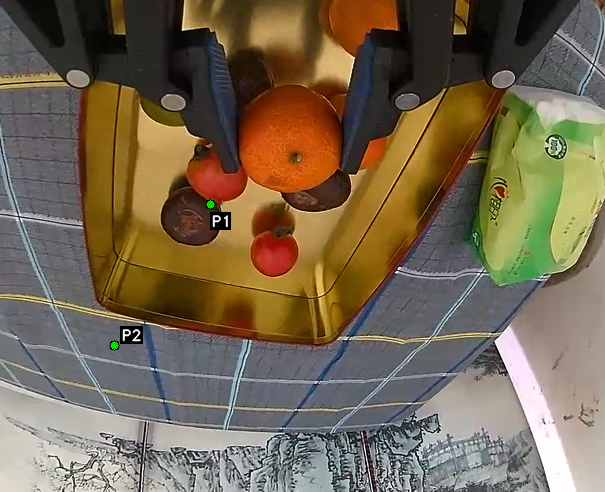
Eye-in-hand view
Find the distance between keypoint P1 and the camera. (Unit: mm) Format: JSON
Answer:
{"estimate_mm": 186}
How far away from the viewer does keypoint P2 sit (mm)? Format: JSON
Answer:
{"estimate_mm": 314}
